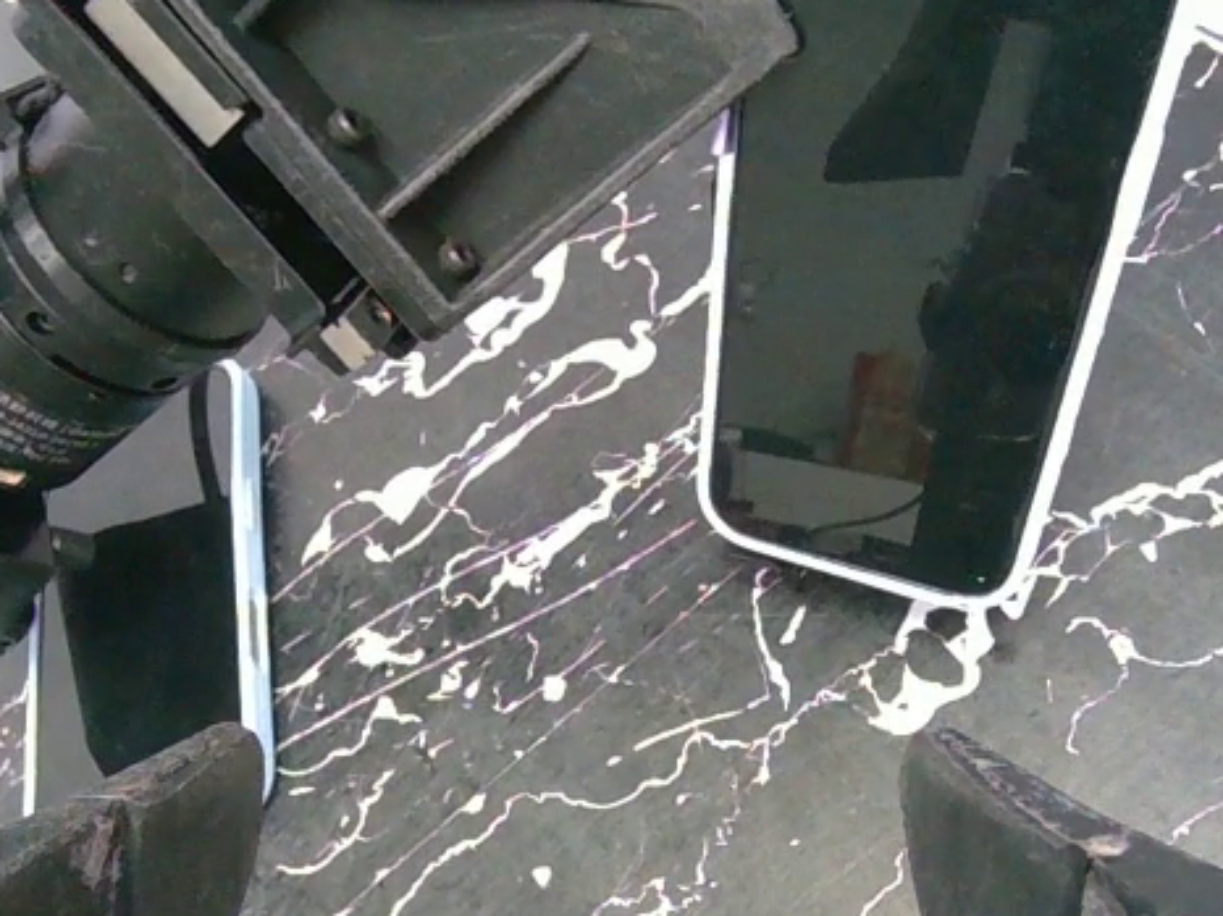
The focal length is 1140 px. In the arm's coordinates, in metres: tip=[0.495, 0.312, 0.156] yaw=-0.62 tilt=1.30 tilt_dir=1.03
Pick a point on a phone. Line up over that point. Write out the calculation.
Phone: at (940, 150)
Where the gripper would land: (755, 911)
Offset right in the image: about 0.059 m
Offset up in the image: about 0.111 m
Image right, in the arm's axes = (cos(yaw), sin(yaw)) = (cos(-0.62), sin(-0.62)) = (0.814, -0.581)
Image up, in the arm's axes = (-sin(yaw), cos(yaw)) = (0.581, 0.814)
Move = offset right * image right + offset up * image up = 0.059 * (0.814, -0.581) + 0.111 * (0.581, 0.814) = (0.113, 0.056) m
Target = tip + move = (0.495, 0.312) + (0.113, 0.056) = (0.608, 0.368) m
Length of the move = sqrt(0.113^2 + 0.056^2) = 0.126 m
Lined up to begin with (within 0.02 m)? 0.126 >= 0.02, so no
